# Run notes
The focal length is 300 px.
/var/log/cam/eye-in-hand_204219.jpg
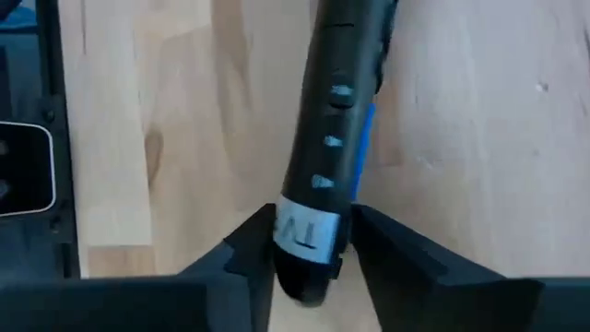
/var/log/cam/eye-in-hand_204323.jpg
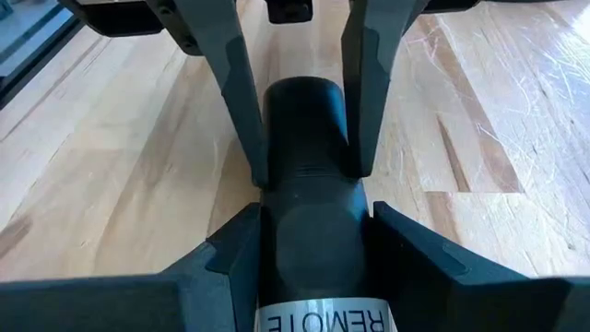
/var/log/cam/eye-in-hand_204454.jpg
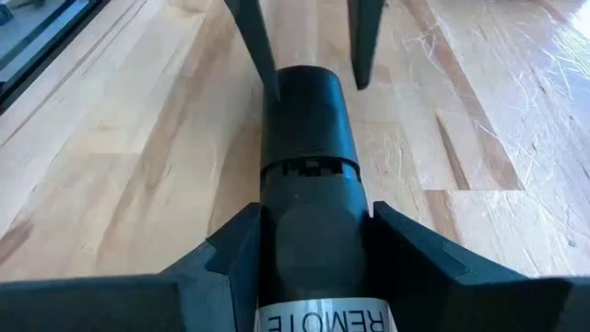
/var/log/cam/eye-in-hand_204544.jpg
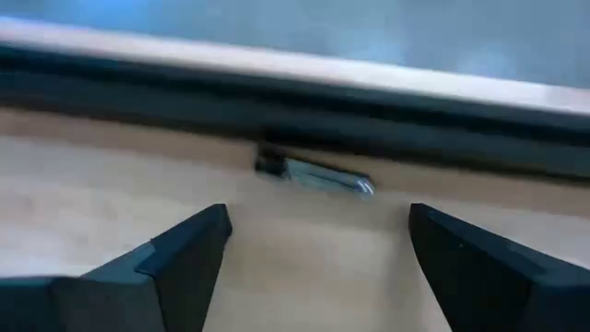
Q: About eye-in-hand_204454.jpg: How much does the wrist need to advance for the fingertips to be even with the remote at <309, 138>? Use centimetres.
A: 1.7 cm
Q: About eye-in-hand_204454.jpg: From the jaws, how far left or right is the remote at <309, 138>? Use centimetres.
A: 0.5 cm to the left
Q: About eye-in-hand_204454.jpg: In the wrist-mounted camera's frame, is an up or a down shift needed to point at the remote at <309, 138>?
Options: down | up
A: up
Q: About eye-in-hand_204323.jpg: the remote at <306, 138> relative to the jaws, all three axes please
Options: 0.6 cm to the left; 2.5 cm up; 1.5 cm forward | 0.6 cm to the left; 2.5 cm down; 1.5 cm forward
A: 0.6 cm to the left; 2.5 cm up; 1.5 cm forward
